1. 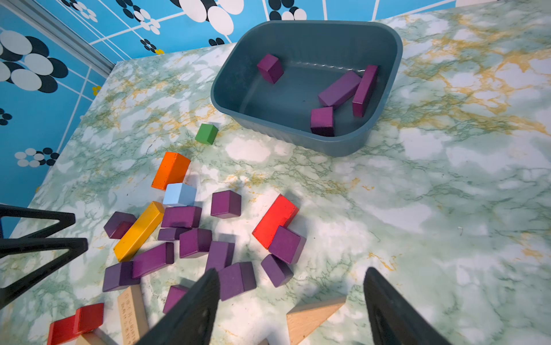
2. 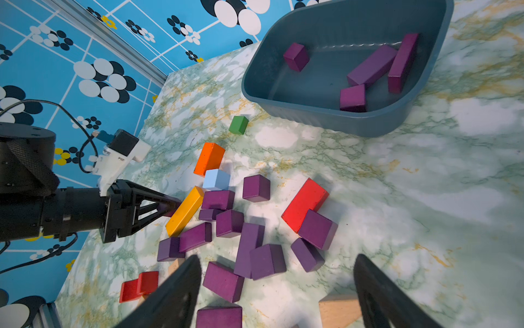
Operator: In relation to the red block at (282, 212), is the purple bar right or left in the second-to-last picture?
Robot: Right.
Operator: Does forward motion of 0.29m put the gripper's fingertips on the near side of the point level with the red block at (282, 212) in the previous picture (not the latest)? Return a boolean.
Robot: False
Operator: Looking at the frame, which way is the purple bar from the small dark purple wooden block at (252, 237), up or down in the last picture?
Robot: Up.
